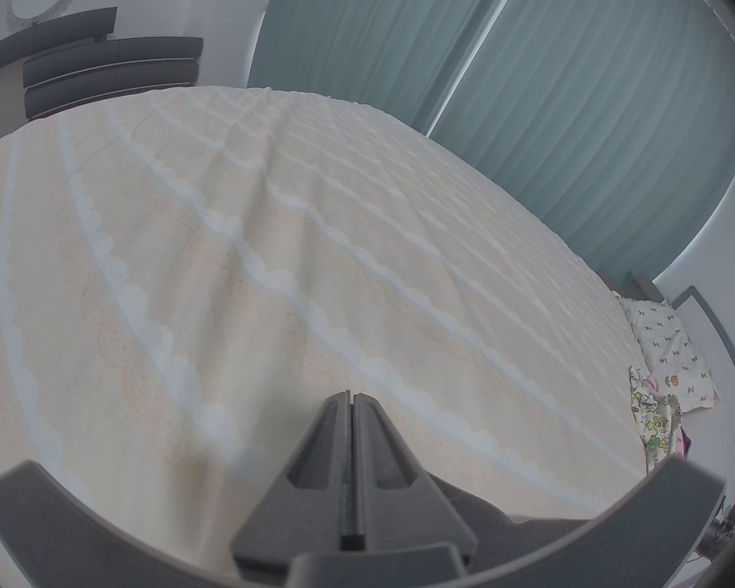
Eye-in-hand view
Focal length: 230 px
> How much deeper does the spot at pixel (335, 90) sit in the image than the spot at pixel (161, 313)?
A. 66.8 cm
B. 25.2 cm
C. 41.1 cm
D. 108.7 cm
D.
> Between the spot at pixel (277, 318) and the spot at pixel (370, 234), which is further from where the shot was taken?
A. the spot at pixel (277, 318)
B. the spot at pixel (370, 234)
B.
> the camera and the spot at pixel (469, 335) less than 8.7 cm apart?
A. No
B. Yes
A.
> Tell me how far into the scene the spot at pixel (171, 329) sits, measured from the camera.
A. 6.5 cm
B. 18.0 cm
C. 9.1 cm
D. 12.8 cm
C.
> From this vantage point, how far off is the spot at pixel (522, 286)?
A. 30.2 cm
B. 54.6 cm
A.
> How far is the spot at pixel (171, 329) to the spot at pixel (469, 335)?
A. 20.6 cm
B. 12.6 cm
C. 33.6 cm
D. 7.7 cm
A.
